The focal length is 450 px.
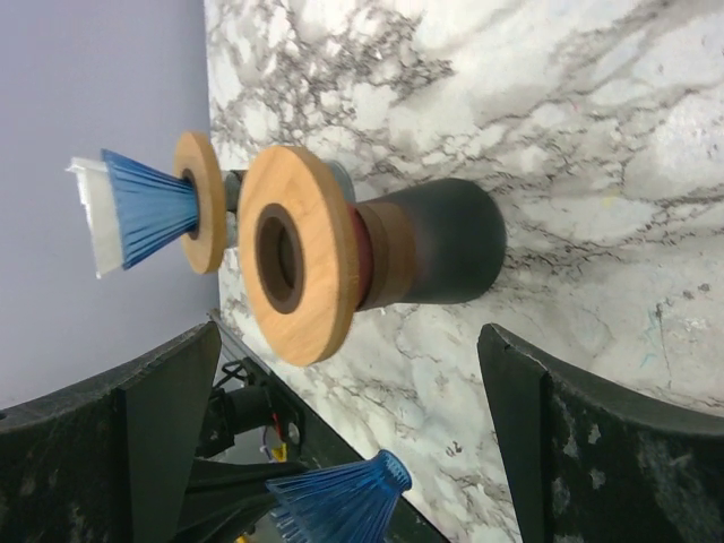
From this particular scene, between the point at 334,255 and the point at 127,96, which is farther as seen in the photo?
the point at 127,96

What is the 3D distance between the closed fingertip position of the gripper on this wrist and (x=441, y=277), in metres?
0.136

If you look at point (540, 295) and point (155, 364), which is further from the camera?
point (540, 295)

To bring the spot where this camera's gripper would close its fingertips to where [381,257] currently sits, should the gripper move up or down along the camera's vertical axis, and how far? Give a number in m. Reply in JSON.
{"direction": "up", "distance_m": 0.029}

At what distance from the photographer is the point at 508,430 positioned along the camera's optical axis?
4.69 inches

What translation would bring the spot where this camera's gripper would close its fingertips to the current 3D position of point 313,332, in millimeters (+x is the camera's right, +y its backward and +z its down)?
(-20, -72, 9)

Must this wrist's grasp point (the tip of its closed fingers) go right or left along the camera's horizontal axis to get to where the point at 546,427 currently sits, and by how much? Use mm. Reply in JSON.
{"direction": "right", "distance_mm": 44}

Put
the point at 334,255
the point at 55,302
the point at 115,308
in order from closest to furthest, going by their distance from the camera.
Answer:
the point at 334,255 < the point at 55,302 < the point at 115,308

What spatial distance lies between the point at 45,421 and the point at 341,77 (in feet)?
1.338

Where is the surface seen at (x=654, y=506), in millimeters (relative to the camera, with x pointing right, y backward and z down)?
(40, -61, 32)

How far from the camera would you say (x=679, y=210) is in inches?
8.26

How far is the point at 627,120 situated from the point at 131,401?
0.248m

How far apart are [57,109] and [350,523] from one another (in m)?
0.729

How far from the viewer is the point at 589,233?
247 millimetres

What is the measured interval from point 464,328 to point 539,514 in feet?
0.784

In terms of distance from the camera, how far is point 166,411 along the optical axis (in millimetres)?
110

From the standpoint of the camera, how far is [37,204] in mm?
678

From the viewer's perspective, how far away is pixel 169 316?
0.838 m

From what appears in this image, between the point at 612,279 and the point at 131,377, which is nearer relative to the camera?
the point at 131,377

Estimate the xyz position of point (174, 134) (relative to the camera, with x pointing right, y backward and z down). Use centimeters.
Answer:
(-33.1, -76.4, -24.4)

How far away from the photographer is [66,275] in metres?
0.723

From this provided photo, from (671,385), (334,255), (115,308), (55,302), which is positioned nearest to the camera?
(334,255)

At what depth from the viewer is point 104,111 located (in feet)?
2.290

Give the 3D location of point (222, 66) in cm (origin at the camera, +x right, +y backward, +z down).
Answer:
(-21.6, -66.4, -31.5)

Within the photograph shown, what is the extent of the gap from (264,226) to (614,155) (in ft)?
0.634

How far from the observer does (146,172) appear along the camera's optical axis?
13.48 inches

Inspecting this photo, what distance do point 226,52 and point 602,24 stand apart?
0.560 metres
